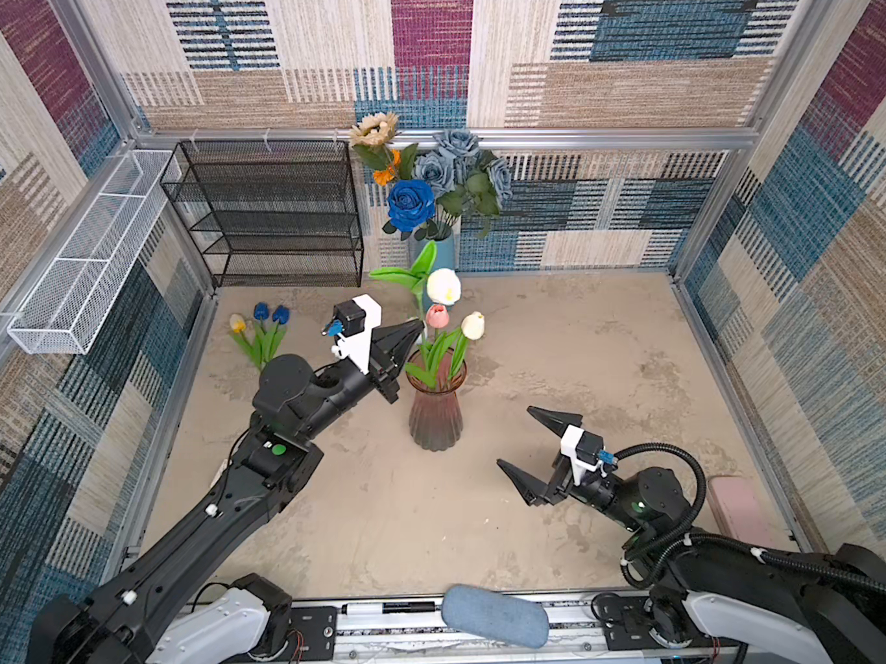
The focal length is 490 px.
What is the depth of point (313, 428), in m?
0.589
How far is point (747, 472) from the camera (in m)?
0.918
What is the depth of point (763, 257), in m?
0.984
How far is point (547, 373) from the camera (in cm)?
105.4
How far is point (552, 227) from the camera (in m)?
1.196
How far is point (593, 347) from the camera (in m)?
1.115
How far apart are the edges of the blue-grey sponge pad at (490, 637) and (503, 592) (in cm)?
6.4
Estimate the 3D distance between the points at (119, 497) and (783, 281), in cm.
129.6
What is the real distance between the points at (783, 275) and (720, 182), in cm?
25.8
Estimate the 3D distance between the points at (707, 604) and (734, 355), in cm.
64.5
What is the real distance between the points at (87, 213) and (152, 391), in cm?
39.2
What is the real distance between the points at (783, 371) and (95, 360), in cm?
124.9
